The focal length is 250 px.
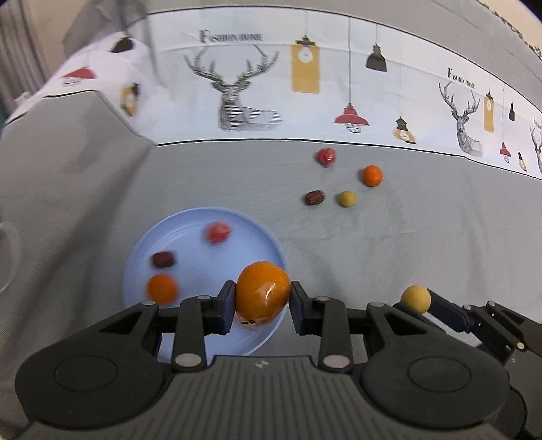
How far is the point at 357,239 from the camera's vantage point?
35.3 cm

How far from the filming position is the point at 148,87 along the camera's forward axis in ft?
1.363

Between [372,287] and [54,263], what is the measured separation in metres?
0.383

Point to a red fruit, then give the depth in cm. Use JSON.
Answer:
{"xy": [219, 232], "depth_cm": 31.2}

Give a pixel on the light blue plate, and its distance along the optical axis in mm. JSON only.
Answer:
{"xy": [190, 237], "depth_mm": 326}

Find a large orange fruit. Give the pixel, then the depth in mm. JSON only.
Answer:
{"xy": [263, 293], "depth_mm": 131}

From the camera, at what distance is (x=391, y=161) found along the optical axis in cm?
44.7

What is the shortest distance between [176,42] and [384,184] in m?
0.494

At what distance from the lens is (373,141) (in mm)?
472

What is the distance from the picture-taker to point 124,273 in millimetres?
268

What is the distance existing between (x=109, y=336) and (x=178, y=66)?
0.528 m

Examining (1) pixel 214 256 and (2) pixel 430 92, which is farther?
(2) pixel 430 92

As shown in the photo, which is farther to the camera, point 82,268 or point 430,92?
point 430,92

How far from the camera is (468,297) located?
30.3 centimetres

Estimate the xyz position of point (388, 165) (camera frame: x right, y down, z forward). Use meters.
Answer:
(0.241, -0.118, 0.441)

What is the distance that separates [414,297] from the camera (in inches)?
6.71

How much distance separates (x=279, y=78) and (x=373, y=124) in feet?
0.749

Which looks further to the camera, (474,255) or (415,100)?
(415,100)

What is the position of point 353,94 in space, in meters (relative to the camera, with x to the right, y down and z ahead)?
(0.193, -0.288, 0.474)

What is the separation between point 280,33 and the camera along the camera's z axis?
1.342ft
